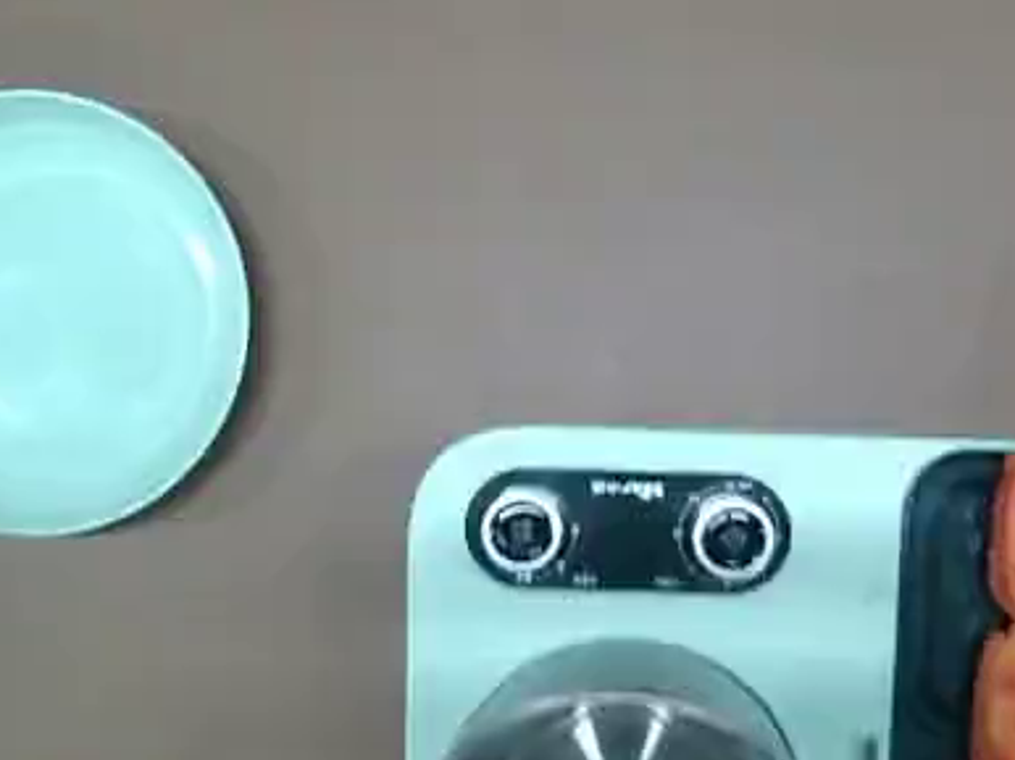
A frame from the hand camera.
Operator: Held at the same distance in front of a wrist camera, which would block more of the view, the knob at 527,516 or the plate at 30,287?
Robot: The plate.
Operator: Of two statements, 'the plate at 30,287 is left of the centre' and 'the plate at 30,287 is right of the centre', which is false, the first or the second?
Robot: The second.
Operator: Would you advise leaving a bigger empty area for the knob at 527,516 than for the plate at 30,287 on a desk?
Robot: No.
